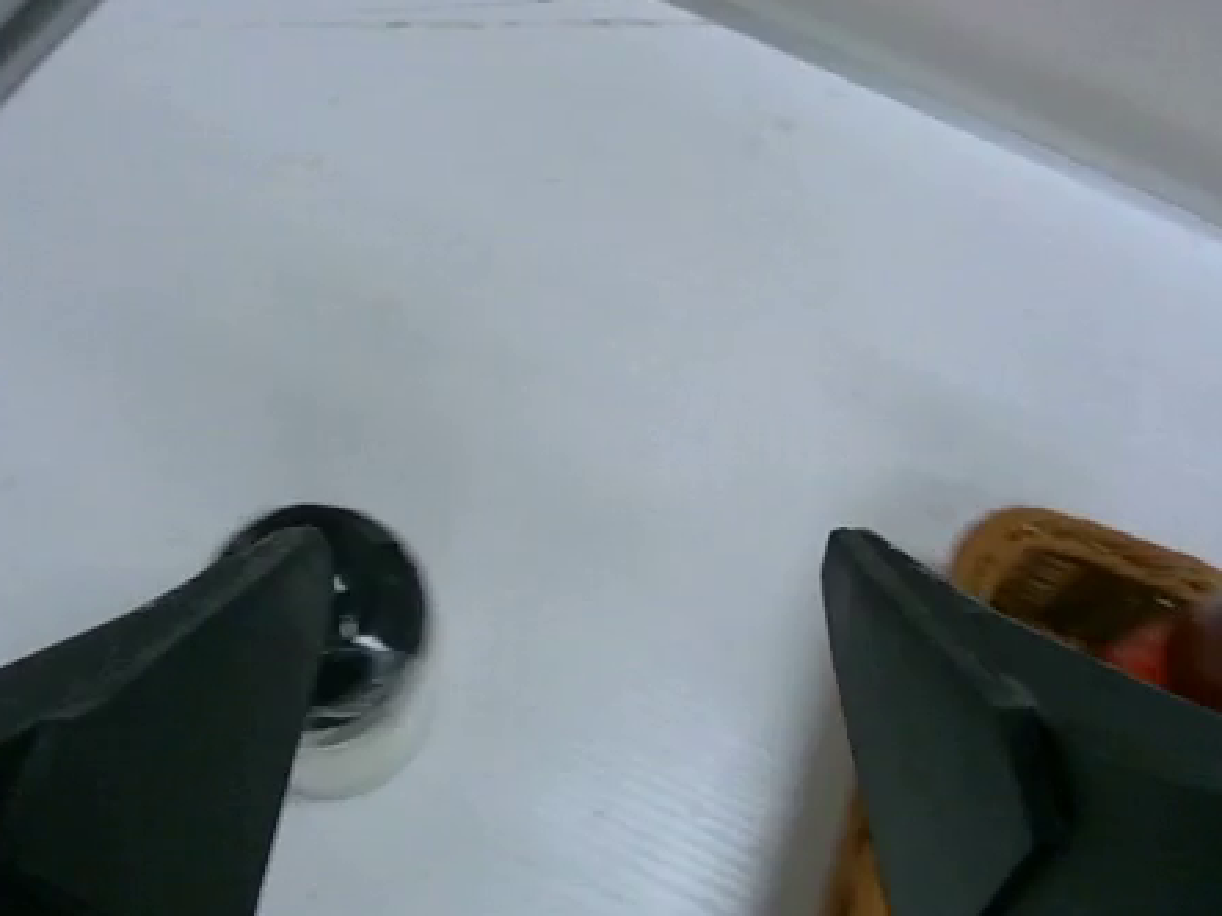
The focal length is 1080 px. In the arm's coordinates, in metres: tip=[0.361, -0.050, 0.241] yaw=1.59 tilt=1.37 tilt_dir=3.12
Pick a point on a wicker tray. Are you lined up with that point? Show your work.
Wicker tray: at (1071, 578)
Spot straight below the gripper: (450, 813)
Error right in the image ~ 0.210 m
Error up in the image ~ 0.079 m
Image right, in the arm's axes = (cos(yaw), sin(yaw)) = (cos(1.59), sin(1.59)) = (-0.019, 1.000)
Image up, in the arm's axes = (-sin(yaw), cos(yaw)) = (-1.000, -0.019)
Move = error right * image right + error up * image up = 0.210 * (-0.019, 1.000) + 0.079 * (-1.000, -0.019) = (-0.083, 0.208) m
New position = tip + move = (0.361, -0.050) + (-0.083, 0.208) = (0.278, 0.158) m
Length of the move = sqrt((-0.083)**2 + 0.208**2) = 0.224 m
Lined up (within 0.02 m)? 0.224 >= 0.02, so no
